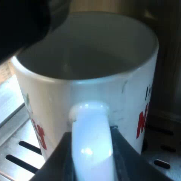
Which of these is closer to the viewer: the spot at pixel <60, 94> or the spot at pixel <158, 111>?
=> spot at pixel <60, 94>
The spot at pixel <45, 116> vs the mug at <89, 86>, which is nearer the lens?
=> mug at <89, 86>
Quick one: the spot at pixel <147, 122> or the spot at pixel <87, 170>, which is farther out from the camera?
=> spot at pixel <147, 122>
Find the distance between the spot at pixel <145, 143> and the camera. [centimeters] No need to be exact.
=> 19
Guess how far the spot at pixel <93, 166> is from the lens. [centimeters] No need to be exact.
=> 9
